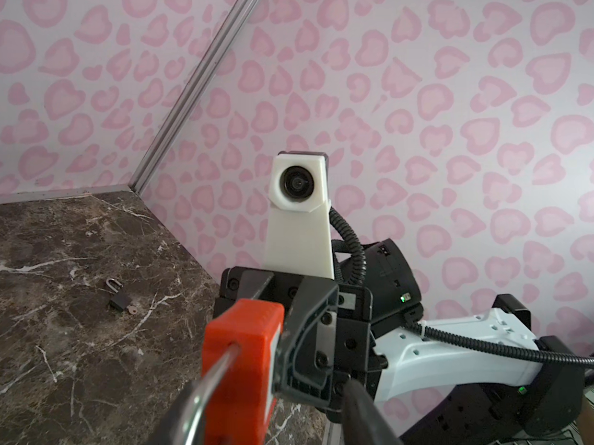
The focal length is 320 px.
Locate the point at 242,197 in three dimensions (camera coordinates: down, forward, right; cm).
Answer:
(-6.2, 83.1, -14.7)

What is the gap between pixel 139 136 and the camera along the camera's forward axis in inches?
30.13

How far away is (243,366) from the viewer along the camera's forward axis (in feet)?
0.32

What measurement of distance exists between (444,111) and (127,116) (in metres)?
0.69

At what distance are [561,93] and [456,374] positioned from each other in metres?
0.62

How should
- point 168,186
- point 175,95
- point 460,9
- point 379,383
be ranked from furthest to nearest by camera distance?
point 168,186, point 175,95, point 460,9, point 379,383

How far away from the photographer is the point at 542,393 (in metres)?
0.34

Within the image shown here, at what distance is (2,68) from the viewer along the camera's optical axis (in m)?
0.42

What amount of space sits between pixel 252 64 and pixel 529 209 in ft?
2.21

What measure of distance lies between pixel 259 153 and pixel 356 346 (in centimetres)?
65.7

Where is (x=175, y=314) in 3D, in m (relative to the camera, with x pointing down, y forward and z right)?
(0.170, 0.622, -0.242)

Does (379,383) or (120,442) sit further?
(120,442)

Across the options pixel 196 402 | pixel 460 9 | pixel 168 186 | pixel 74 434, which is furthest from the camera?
pixel 168 186

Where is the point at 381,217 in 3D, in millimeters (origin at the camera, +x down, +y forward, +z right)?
(-11, 768, 192)

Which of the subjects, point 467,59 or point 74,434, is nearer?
point 74,434

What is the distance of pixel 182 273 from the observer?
72.4cm

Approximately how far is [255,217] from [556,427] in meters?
0.64

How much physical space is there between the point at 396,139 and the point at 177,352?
1.990 ft

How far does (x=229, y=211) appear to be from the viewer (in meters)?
0.84

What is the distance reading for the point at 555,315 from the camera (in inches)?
28.22

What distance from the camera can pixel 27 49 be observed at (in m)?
0.43

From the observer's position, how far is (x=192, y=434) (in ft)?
0.25

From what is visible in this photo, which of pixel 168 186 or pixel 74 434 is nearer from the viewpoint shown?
pixel 74 434
